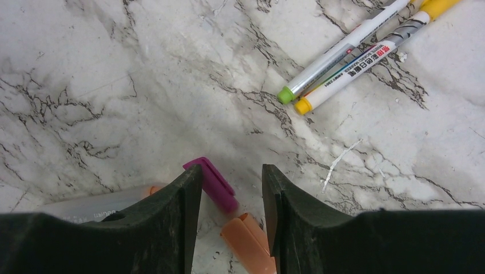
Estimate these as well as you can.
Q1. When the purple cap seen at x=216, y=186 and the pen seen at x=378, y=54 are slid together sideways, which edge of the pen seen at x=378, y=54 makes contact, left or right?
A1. left

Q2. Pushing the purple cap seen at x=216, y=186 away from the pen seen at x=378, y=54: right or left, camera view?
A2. left

